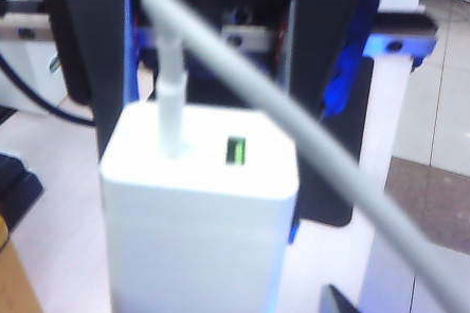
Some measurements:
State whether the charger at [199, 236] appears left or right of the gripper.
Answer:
right
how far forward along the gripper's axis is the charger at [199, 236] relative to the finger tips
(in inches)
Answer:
approximately 0.4 inches
